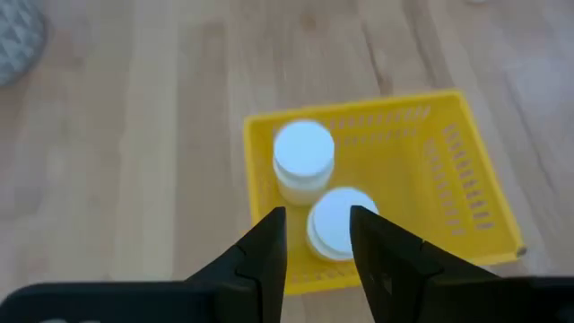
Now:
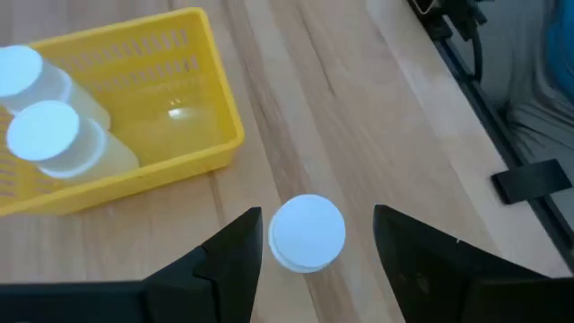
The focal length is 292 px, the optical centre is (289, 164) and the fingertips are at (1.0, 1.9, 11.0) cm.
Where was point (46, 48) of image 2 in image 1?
[314, 115]
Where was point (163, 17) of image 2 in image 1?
[423, 97]
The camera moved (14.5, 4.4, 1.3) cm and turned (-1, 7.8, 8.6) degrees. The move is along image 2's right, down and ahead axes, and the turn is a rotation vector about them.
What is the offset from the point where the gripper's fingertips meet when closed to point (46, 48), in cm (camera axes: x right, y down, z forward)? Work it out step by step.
Same point in image 1: (314, 115)
Lens distortion: small
With the camera's turn undone = (314, 115) rotated by (1, -7.8, -8.6) degrees = (266, 110)
Parallax in x = 266 − 46 = 220 px
Pixels from centre = 266 − 289 = -23 px
Depth = (focal length × move right − pixels from centre × move ahead) / parallax = (292 × 14.5 − (-23) × 1.3) / 220 = (4234 − (-29.9)) / 220 = 4263.9 / 220 = 19.4 cm
Right of the camera ≈ -16.4 cm
Down from the camera ≈ -7.8 cm
From the fingertips = (right, down, depth) − fingertips = (-16.4, -7.8, 19.4) − (1.0, 1.9, 11.0) = (-17.4, -9.7, 8.4) cm
Between the fingers? no
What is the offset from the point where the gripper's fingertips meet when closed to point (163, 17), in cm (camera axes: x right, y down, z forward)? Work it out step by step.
Same point in image 1: (423, 97)
Lens distortion: small
With the camera's turn undone = (423, 97) rotated by (1, -7.8, -8.6) degrees = (367, 79)
Parallax in x = 367 − 163 = 204 px
Pixels from centre = 367 − 289 = 78 px
Depth = (focal length × move right − pixels from centre × move ahead) / parallax = (292 × 14.5 − 78 × 1.3) / 204 = (4234 − 101.4) / 204 = 4132.6 / 204 = 20.3 cm
Right of the camera ≈ -8.8 cm
Down from the camera ≈ -10.4 cm
From the fingertips = (right, down, depth) − fingertips = (-8.8, -10.4, 20.3) − (1.0, 1.9, 11.0) = (-9.8, -12.3, 9.3) cm
Between the fingers? no
